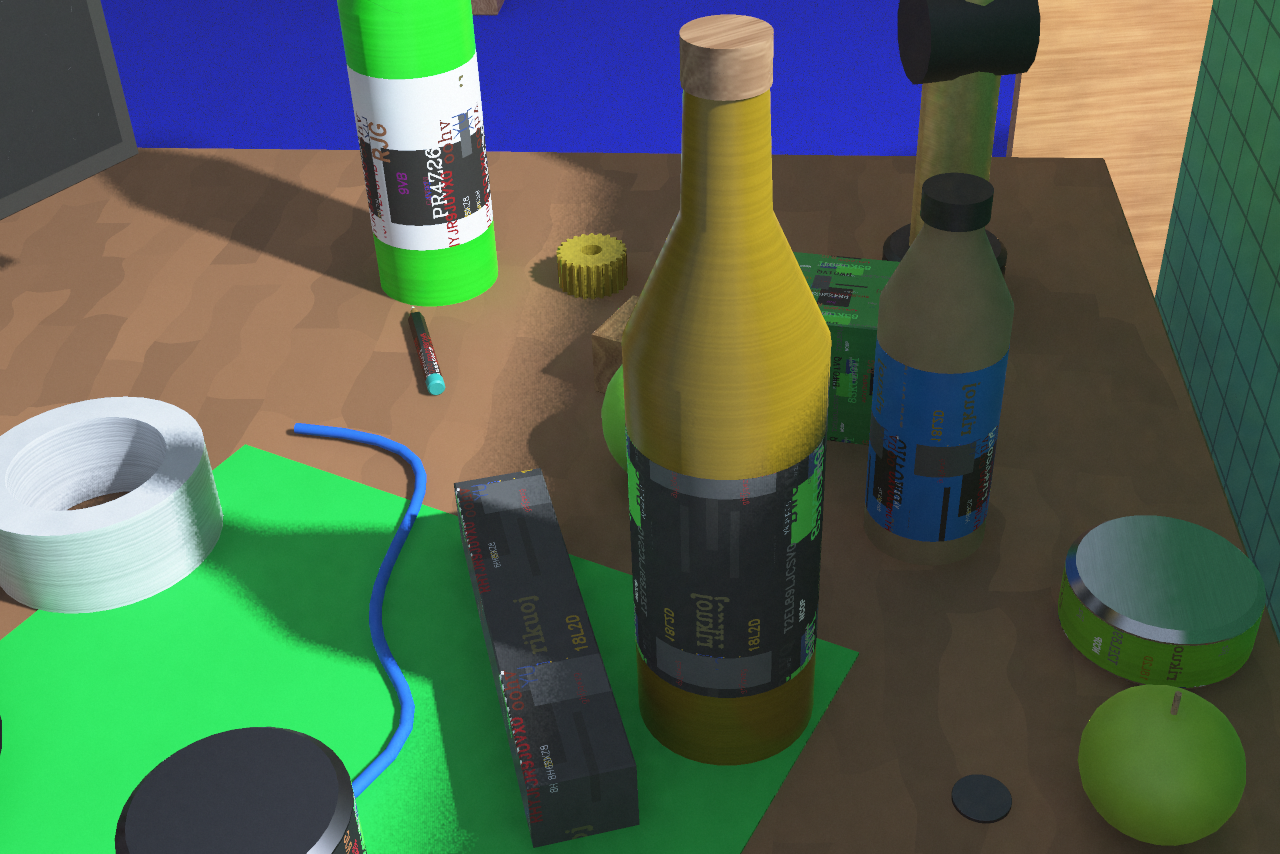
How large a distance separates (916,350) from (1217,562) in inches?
6.49

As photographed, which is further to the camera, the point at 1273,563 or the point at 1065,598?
the point at 1273,563

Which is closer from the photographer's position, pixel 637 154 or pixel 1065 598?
pixel 1065 598

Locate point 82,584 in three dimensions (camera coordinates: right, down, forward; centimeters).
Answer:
(-26.2, 7.4, 69.6)

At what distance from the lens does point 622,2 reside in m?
3.277

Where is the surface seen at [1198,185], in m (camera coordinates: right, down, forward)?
(0.388, -0.168, 1.030)

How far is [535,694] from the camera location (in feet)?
1.978

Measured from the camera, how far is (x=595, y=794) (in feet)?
1.887

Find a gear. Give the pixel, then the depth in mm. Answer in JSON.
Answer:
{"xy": [592, 266], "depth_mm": 917}

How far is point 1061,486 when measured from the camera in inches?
30.00

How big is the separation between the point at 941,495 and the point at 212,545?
0.358 metres

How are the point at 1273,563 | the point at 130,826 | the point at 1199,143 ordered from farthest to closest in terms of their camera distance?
the point at 1199,143
the point at 1273,563
the point at 130,826

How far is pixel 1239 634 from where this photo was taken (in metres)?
0.628

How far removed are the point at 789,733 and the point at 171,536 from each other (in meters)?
0.309

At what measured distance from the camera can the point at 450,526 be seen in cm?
75.0

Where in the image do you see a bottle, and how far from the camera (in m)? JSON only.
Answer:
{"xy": [938, 381], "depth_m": 0.654}

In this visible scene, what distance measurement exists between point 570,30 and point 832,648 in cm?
266.3

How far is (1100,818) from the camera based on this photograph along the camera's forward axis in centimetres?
59.0

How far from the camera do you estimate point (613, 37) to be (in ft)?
10.200
